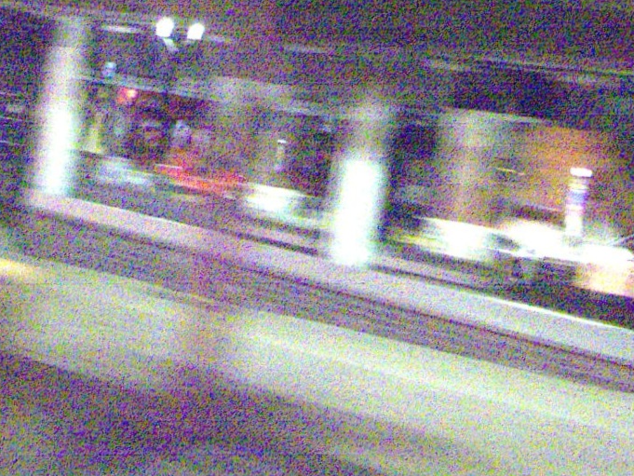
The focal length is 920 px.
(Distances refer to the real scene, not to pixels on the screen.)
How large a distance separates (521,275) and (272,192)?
2401mm

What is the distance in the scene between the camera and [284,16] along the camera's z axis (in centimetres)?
226

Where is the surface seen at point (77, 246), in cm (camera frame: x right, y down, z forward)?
(-242, 8, 911)

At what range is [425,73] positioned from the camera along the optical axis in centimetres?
262

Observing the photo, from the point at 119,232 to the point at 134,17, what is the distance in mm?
2044

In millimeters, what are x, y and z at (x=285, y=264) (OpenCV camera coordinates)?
(-291, 215, 8117)

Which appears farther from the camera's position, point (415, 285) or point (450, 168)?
point (450, 168)

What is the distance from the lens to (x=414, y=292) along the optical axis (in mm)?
7635

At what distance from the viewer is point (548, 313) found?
7.21 metres

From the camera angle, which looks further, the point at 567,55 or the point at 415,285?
the point at 415,285

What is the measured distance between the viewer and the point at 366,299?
25.5 ft

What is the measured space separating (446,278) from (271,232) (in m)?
1.62

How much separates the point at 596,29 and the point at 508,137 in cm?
600

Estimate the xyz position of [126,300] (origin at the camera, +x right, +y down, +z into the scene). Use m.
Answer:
(-1.62, 0.51, 7.69)

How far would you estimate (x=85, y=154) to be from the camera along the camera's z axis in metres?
10.1

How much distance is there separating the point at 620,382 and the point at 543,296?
30.5 inches

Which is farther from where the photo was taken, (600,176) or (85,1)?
(85,1)

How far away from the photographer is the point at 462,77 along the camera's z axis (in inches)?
103

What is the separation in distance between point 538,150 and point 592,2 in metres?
5.96

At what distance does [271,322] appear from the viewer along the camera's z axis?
7.65 metres

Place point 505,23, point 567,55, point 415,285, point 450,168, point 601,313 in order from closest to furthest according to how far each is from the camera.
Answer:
point 505,23, point 567,55, point 601,313, point 415,285, point 450,168

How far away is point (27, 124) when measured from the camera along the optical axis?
494 inches

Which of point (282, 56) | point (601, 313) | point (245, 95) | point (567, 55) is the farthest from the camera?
point (601, 313)
